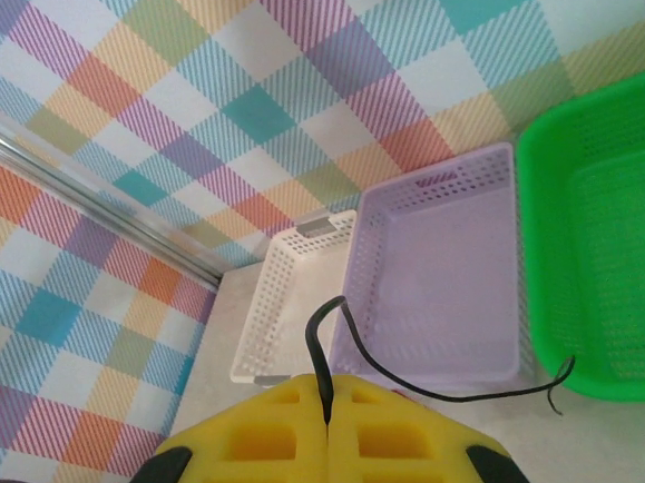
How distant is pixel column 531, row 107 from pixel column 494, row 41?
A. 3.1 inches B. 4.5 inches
B.
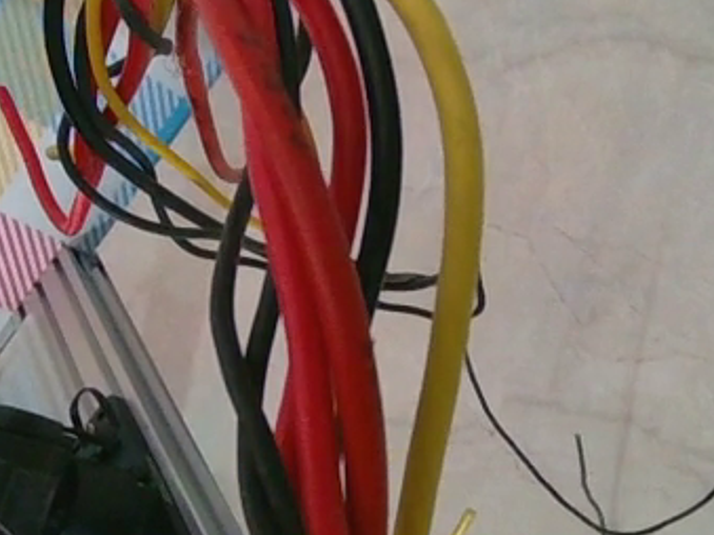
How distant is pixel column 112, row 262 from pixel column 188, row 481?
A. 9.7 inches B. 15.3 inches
A.
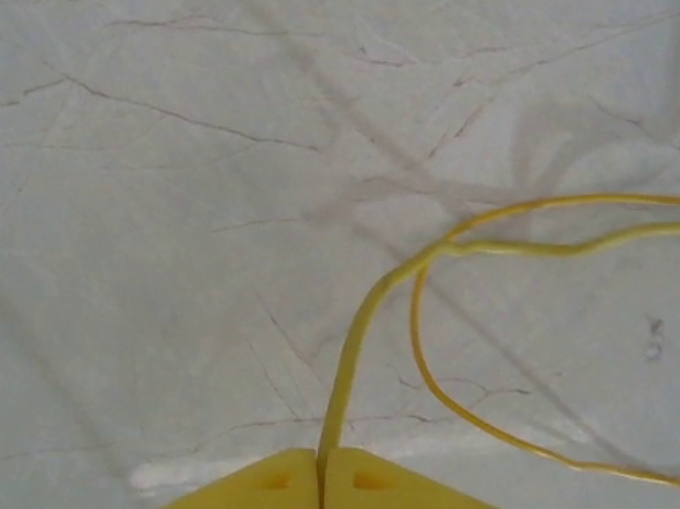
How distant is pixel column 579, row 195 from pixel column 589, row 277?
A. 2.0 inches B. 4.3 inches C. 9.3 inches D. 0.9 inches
D.
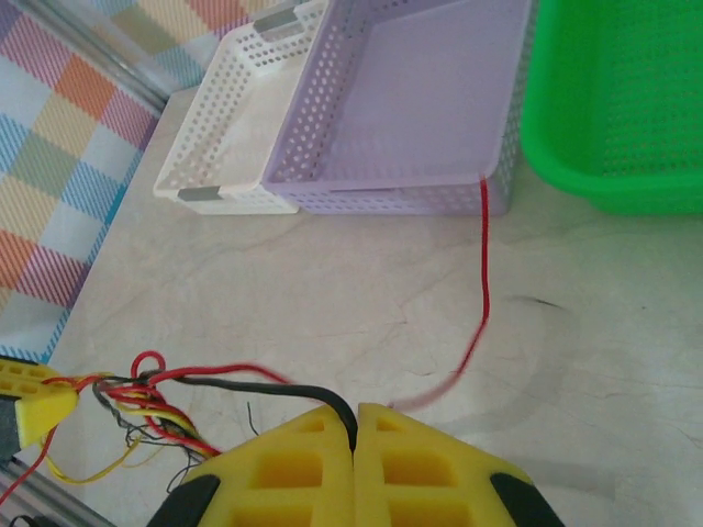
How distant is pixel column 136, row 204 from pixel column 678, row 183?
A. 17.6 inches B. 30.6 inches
B.
